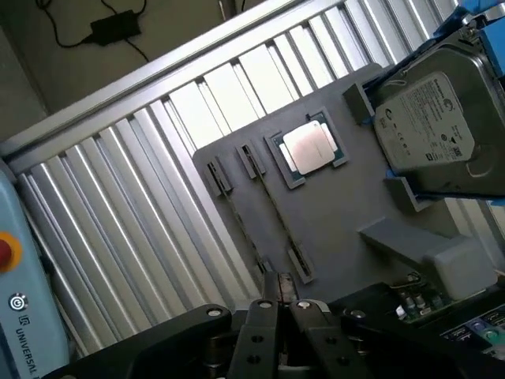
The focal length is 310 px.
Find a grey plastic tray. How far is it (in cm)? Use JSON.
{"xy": [325, 207], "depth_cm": 30.8}
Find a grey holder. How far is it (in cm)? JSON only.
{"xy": [454, 262], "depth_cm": 17.1}
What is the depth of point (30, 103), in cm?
112.4
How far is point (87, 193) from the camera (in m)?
0.322
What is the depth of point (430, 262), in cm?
17.9
